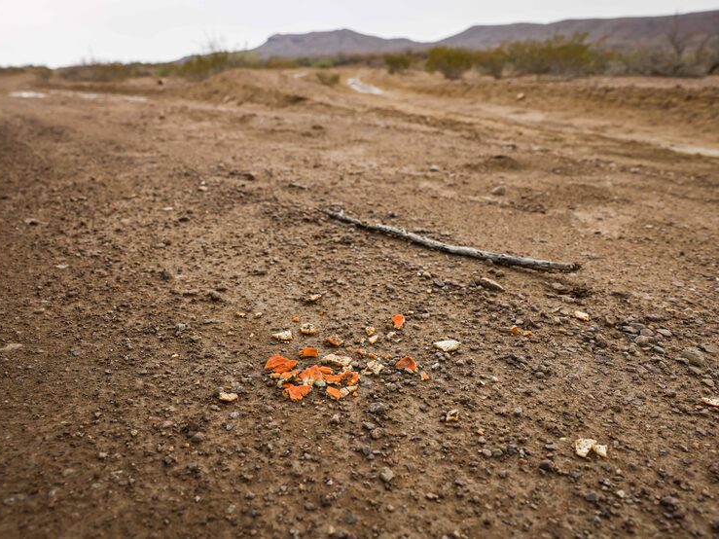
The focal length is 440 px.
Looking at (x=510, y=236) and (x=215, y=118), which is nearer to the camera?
(x=510, y=236)

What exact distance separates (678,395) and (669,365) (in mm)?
235

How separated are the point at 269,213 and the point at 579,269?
8.23 feet

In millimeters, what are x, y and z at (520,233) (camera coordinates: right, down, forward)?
(1341, -297, 3693)

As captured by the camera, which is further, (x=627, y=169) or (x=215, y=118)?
(x=215, y=118)

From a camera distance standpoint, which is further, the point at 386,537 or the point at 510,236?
the point at 510,236

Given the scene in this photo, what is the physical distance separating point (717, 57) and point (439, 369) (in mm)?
17270

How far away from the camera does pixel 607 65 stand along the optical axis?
16.1m

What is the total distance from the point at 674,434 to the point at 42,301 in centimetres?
334

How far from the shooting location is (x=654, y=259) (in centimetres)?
332

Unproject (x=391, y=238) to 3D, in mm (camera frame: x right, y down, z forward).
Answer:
(254, -242, 3490)

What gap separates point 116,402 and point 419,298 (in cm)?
170

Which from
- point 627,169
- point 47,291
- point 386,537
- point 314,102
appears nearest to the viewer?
point 386,537

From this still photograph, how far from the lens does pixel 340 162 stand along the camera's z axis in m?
5.53

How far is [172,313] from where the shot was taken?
2.58 meters

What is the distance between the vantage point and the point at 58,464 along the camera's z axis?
161 cm

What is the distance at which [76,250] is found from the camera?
3.26 meters

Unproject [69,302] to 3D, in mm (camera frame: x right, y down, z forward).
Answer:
(-1735, 195, 2653)

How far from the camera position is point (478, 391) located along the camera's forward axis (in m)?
2.06

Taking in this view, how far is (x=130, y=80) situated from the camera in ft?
70.8

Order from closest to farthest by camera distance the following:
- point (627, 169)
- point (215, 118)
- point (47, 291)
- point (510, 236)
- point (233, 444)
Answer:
point (233, 444) → point (47, 291) → point (510, 236) → point (627, 169) → point (215, 118)

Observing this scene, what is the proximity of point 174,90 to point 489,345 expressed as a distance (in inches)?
607

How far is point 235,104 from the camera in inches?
445
